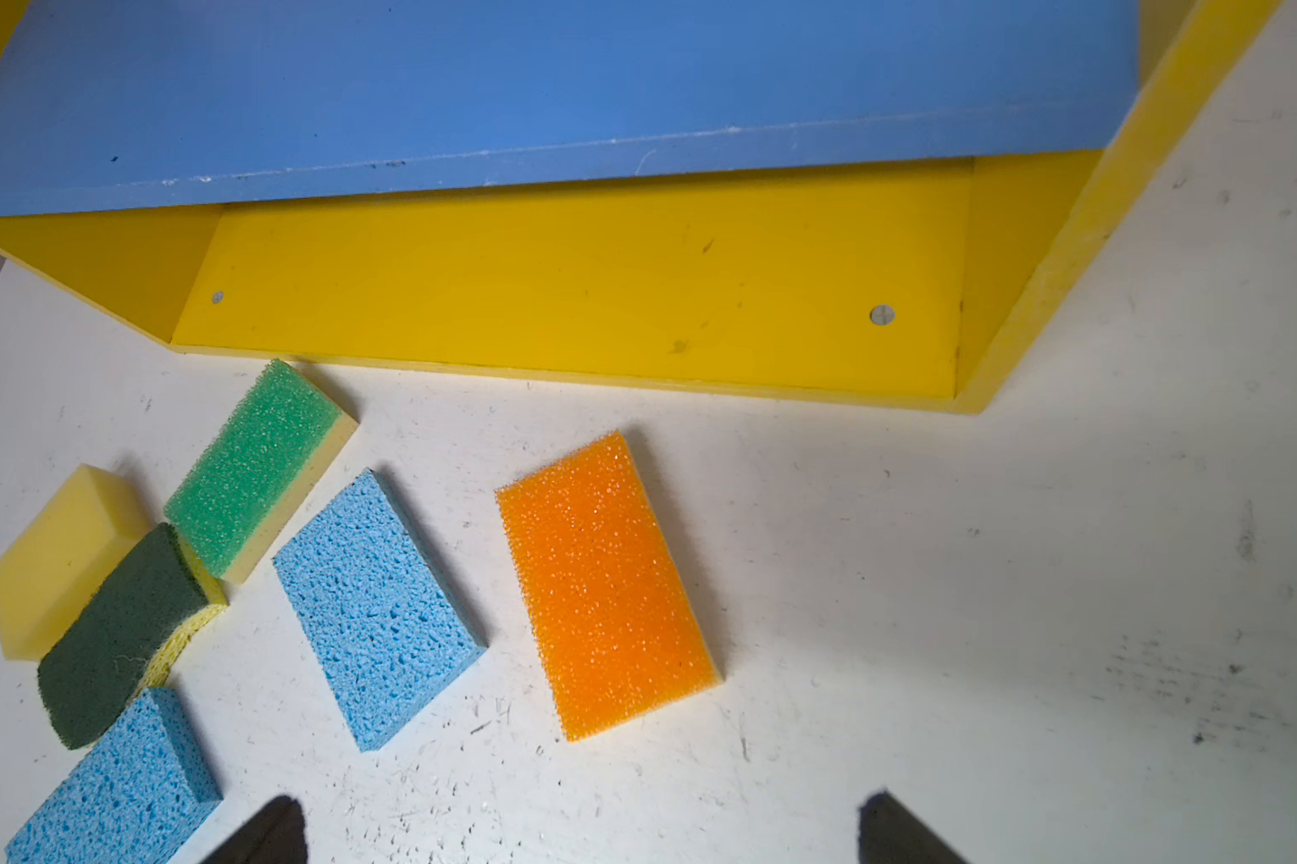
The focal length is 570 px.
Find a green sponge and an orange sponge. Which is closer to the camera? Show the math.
Green sponge: pixel (283, 436), depth ≈ 33.7 cm
Orange sponge: pixel (611, 613), depth ≈ 24.8 cm
Comparison: 24.8 < 33.7
Closer: orange sponge
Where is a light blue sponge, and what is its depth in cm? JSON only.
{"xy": [136, 796], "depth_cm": 30.5}
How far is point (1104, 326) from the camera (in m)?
0.235
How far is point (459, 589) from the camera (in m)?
0.296
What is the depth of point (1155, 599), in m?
0.206
